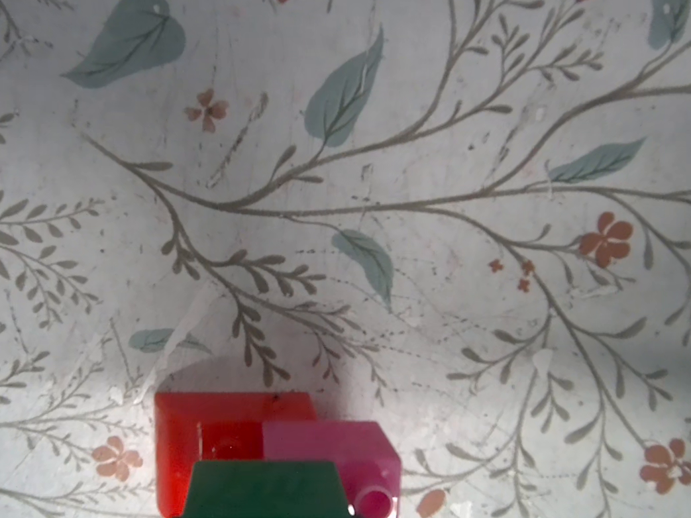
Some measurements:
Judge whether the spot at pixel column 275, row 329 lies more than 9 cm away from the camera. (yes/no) yes
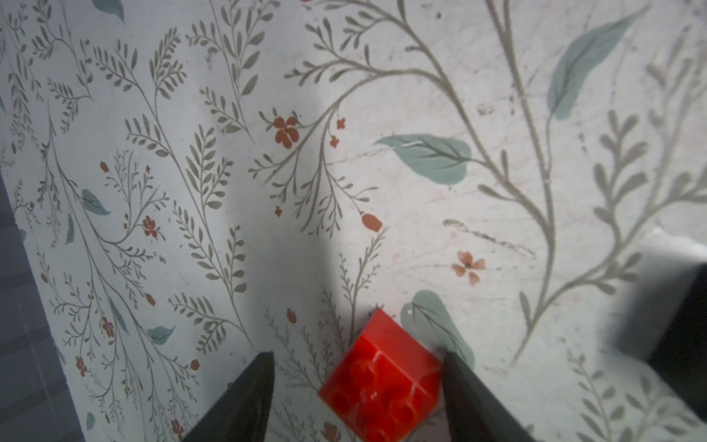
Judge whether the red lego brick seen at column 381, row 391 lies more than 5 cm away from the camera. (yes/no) yes
